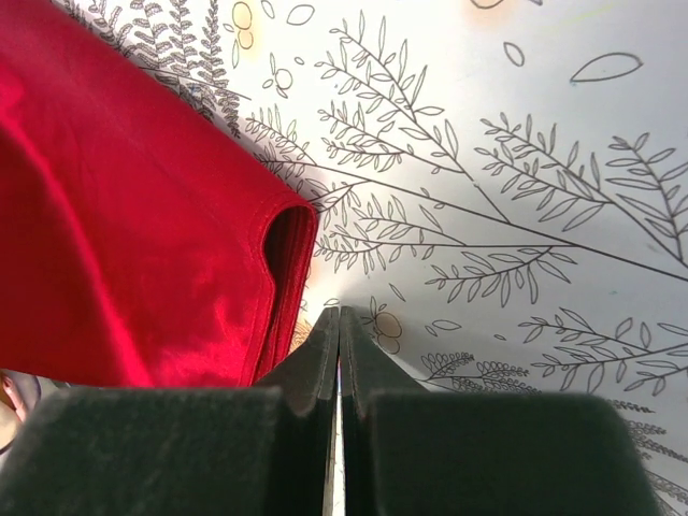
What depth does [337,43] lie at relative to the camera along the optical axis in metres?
0.114

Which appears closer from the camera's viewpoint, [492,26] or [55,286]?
[492,26]

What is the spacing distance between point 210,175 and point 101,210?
116mm

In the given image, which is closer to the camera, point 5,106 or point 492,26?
point 492,26

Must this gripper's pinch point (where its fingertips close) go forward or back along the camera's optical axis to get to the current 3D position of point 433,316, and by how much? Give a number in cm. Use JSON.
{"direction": "back", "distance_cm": 2.0}

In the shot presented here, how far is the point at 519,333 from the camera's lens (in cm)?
11.4

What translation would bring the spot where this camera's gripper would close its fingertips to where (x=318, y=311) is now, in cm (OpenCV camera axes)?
(-0.8, -0.1, 1.2)

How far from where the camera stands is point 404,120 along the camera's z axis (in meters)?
0.111

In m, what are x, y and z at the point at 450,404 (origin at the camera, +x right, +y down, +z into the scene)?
(0.008, 0.011, 0.034)

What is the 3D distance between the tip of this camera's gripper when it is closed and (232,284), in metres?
0.051

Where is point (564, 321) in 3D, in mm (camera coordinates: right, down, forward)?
(55, 15, 105)

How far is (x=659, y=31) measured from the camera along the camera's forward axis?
0.245ft

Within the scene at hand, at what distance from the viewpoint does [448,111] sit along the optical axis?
0.337ft

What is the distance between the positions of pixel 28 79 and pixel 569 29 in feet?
0.773

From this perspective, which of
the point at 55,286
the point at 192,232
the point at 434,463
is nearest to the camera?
the point at 434,463

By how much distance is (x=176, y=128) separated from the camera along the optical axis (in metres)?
0.144

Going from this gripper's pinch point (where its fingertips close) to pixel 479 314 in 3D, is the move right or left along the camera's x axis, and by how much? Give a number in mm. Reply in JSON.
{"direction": "right", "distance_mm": 40}

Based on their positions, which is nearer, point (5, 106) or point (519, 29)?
point (519, 29)

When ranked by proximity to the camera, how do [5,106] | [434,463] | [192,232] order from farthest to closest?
[5,106] → [192,232] → [434,463]

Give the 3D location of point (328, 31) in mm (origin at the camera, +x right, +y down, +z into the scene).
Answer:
(-4, -63, 114)

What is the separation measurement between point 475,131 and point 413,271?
0.146 ft

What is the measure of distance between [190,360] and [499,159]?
178 millimetres

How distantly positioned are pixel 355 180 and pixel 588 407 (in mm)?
103

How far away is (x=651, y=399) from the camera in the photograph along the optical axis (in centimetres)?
9.9

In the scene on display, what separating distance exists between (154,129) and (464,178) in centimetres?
10.9

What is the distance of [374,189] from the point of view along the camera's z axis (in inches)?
4.92

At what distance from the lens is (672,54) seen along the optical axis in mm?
75
